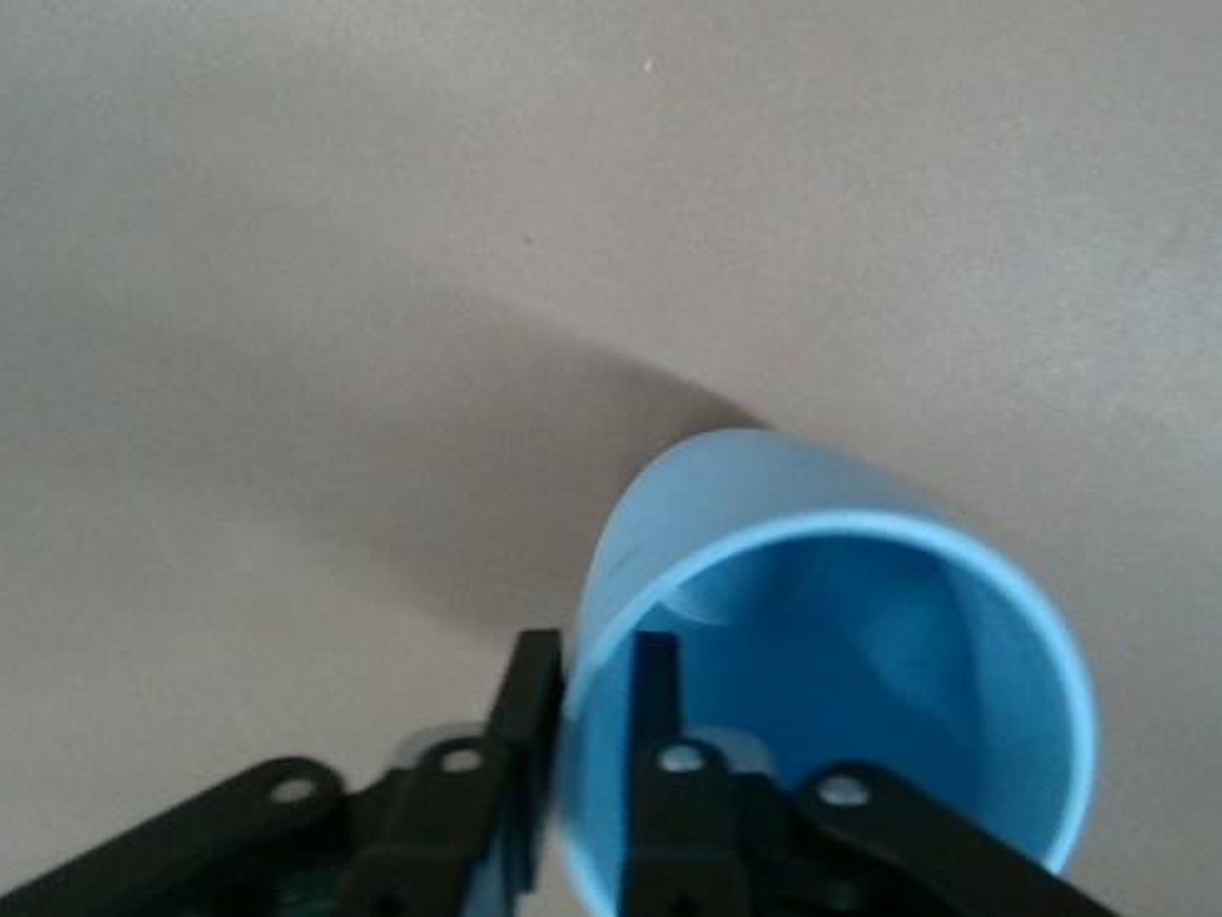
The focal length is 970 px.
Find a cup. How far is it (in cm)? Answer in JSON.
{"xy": [850, 627], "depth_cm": 21.3}
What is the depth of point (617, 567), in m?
0.15
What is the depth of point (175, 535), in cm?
23.1
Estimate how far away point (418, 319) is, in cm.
22.3
